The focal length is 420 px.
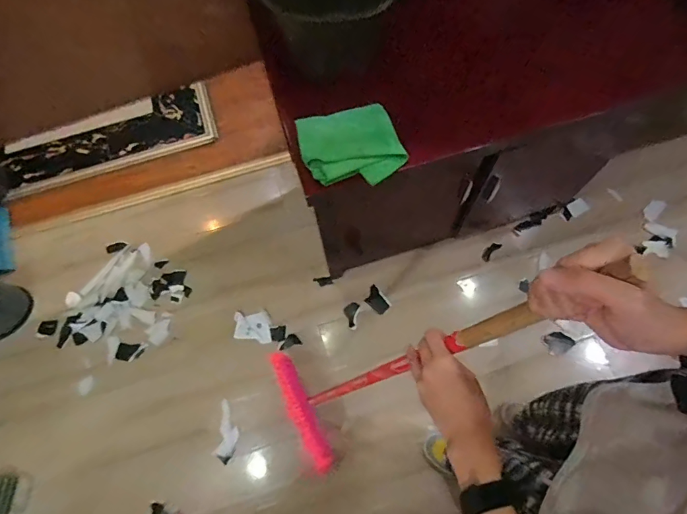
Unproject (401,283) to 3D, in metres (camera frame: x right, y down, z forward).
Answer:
(0.186, 0.083, 1.329)

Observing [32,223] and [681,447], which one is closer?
[681,447]

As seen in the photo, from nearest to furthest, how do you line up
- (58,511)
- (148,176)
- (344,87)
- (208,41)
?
1. (344,87)
2. (58,511)
3. (208,41)
4. (148,176)

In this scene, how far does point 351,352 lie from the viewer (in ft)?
4.244

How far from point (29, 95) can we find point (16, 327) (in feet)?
2.581

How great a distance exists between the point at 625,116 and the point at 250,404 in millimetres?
1321

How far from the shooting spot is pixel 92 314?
4.283ft

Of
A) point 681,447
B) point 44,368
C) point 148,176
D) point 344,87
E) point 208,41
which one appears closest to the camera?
point 681,447

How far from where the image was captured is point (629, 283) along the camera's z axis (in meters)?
0.276

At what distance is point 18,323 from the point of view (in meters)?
1.284

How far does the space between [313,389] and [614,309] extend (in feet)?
3.521

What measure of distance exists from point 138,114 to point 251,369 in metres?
1.033

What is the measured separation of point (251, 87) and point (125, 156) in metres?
0.541

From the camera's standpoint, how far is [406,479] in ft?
3.890

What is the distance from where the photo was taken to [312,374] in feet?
4.133

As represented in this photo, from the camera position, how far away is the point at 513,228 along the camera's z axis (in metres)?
1.350

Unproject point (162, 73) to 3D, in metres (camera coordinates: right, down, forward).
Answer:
(-0.660, -0.670, 1.511)

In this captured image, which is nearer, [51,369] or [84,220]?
[51,369]

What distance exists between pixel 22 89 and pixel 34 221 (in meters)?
0.447

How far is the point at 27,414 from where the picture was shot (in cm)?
121.0

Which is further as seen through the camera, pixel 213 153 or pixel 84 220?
pixel 213 153

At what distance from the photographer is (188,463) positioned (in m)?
1.174

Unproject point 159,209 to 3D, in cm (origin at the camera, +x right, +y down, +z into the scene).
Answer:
(-63.2, -16.2, 142.5)
